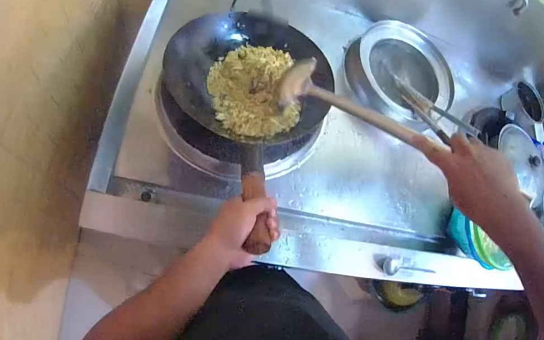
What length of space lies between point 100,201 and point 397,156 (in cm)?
69.6

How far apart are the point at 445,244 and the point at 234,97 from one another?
0.66m

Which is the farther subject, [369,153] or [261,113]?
[369,153]

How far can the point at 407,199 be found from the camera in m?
0.82

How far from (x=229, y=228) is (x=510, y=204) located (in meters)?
0.35

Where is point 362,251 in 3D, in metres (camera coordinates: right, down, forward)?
(0.209, 0.182, 0.755)

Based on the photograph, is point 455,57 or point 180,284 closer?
point 180,284

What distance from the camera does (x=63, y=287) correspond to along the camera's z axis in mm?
1080

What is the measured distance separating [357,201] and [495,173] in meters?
0.48

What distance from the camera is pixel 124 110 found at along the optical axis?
0.73 meters

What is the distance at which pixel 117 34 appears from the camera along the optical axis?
117.8 centimetres

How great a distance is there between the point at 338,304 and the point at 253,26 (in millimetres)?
1211

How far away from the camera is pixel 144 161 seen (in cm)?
72.0

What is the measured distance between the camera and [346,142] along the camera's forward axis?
817mm

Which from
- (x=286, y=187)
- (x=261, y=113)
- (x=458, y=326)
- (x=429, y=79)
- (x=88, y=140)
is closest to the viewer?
(x=261, y=113)

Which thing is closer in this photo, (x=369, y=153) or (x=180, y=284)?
(x=180, y=284)

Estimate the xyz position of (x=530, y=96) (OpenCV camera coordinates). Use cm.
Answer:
(94.9, -28.1, 98.0)

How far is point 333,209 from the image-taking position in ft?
2.54

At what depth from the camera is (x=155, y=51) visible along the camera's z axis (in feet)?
2.55

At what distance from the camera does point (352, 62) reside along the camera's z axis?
0.87 m

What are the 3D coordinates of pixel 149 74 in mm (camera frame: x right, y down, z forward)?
(-287, -231, 764)

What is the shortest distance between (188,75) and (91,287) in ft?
2.57

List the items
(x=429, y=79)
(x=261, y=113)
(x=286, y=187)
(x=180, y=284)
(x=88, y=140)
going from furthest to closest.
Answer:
(x=88, y=140)
(x=429, y=79)
(x=286, y=187)
(x=261, y=113)
(x=180, y=284)
